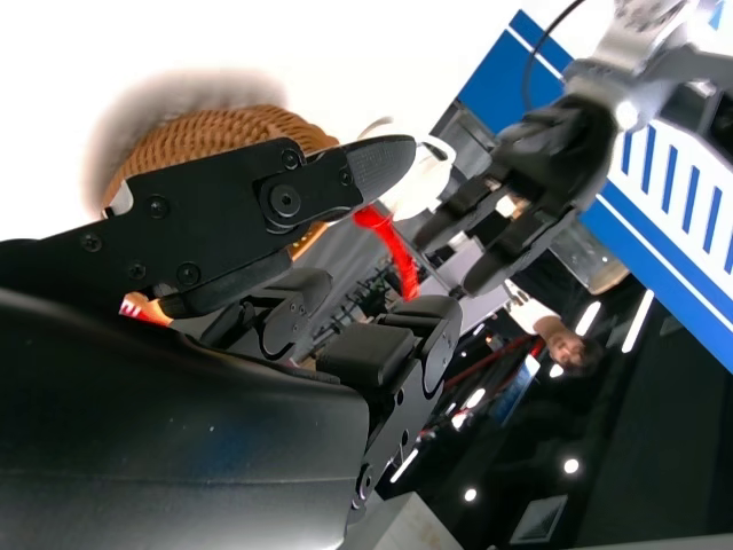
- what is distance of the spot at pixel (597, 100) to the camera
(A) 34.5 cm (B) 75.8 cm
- (A)
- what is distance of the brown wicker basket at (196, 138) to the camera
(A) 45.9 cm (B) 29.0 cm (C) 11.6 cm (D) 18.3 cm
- (B)
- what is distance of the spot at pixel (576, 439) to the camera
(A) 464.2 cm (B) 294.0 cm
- (B)
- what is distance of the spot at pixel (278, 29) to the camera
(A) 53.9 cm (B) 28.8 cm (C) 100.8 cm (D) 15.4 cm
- (B)
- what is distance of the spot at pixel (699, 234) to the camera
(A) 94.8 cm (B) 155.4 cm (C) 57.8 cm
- (A)
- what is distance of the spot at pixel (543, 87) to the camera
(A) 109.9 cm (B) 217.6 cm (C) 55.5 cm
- (A)
